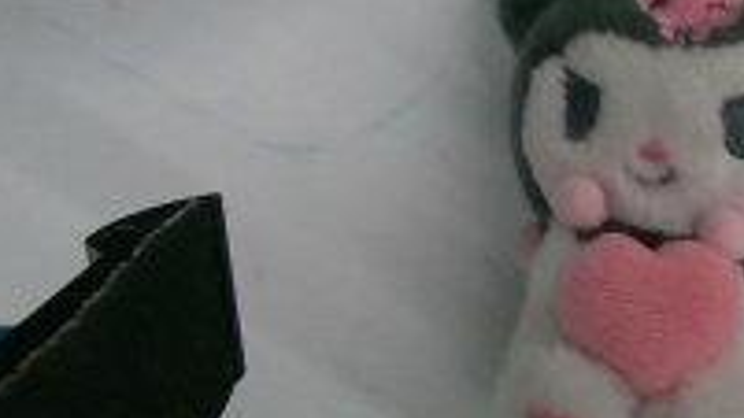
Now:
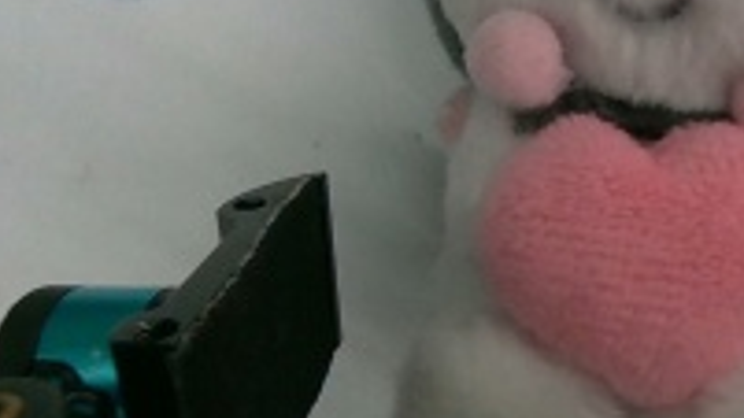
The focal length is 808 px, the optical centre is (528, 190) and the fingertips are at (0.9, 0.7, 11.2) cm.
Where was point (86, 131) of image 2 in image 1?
[263, 243]
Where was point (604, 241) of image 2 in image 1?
[630, 293]
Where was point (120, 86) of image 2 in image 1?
[289, 214]
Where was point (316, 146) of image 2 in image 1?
[418, 259]
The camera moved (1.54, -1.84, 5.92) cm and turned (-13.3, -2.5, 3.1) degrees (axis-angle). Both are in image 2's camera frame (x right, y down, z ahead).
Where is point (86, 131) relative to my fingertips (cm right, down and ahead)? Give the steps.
Same point in image 1: (263, 243)
Lens distortion: small
Without the rotation = (263, 243) rotated by (13.3, 2.5, -3.1) degrees = (297, 68)
Parallax in x = 297 - 86 = 211 px
Pixels from centre = 297 - 528 = -231 px
Depth = (focal length · move right - pixels from centre · move ahead) / parallax = (808 · 1.54 - (-231) · 5.92) / 211 = (1244.32 - (-1367.52)) / 211 = 2611.84 / 211 = 12.4 cm
Right of the camera = (x - centre x) · depth / focal length = (86 - 528) · 12.4 / 808 = -6.8 cm
Down from the camera = (y - centre y) · depth / focal length = (131 - 190) · 12.4 / 808 = -0.9 cm
Offset = (right, down, depth) - fingertips = (-6.8, -0.9, 12.4) - (0.9, 0.7, 11.2) = (-7.7, -1.6, 1.2) cm
Between the fingers? no
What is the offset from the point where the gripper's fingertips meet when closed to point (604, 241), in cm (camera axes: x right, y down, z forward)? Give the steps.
Same point in image 1: (630, 293)
Lens distortion: small
Without the rotation = (630, 293) rotated by (13.3, 2.5, -3.1) degrees = (666, 98)
Parallax in y = 98 - 241 = -143 px
Pixels from centre = 98 - 190 = -92 px
Depth = (focal length · move down - pixels from centre · move ahead) / parallax = (808 · (-1.84) - (-92) · 5.92) / (-143) = (-1486.72 - (-544.64)) / (-143) = -942.08 / (-143) = 6.6 cm
Right of the camera = (x - centre x) · depth / focal length = (604 - 528) · 6.6 / 808 = 0.6 cm
Down from the camera = (y - centre y) · depth / focal length = (241 - 190) · 6.6 / 808 = 0.4 cm
Offset = (right, down, depth) - fingertips = (0.6, 0.4, 6.6) - (0.9, 0.7, 11.2) = (-0.3, -0.3, -4.6) cm
Between the fingers? maybe
